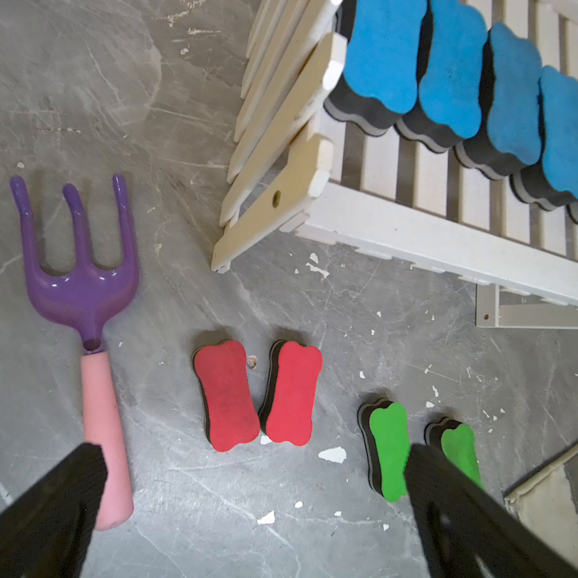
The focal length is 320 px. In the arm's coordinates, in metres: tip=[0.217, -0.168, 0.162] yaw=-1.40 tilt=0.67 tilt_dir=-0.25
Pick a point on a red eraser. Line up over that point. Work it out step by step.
Red eraser: pixel (220, 362)
Spot straight below the gripper: (185, 380)
Gap right in the picture: about 0.023 m
Gap up in the picture: about 0.013 m
Picture right, in the arm's axes = (cos(yaw), sin(yaw)) = (cos(-1.40), sin(-1.40)) = (0.170, -0.985)
Picture up, in the arm's axes = (-sin(yaw), cos(yaw)) = (0.985, 0.170)
Move = gap right * picture right + gap up * picture up = 0.023 * (0.170, -0.985) + 0.013 * (0.985, 0.170) = (0.017, -0.020) m
New position = tip + move = (0.217, -0.168) + (0.017, -0.020) = (0.234, -0.188) m
Length of the move = sqrt(0.017^2 + (-0.020)^2) = 0.026 m
Lined up to begin with (within 0.02 m)? 0.026 >= 0.02, so no
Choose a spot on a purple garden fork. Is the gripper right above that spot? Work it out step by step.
Purple garden fork: pixel (82, 297)
Spot straight below the gripper: (185, 380)
Gap right in the picture: about -0.073 m
Gap up in the picture: about 0.056 m
Picture right, in the arm's axes = (cos(yaw), sin(yaw)) = (cos(-1.40), sin(-1.40)) = (0.170, -0.985)
Picture up, in the arm's axes = (-sin(yaw), cos(yaw)) = (0.985, 0.170)
Move = gap right * picture right + gap up * picture up = -0.073 * (0.170, -0.985) + 0.056 * (0.985, 0.170) = (0.043, 0.081) m
New position = tip + move = (0.217, -0.168) + (0.043, 0.081) = (0.260, -0.087) m
Length of the move = sqrt(0.043^2 + 0.081^2) = 0.092 m
Lined up (within 0.02 m)? 0.092 >= 0.02, so no
